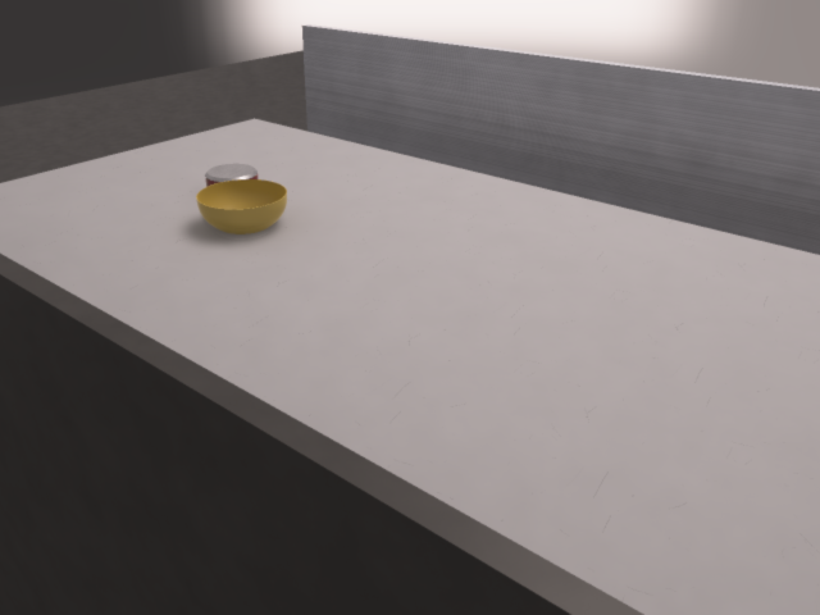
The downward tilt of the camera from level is 28°.
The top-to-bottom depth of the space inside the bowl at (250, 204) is 0.041 meters.
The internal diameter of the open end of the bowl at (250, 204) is 0.128 meters.
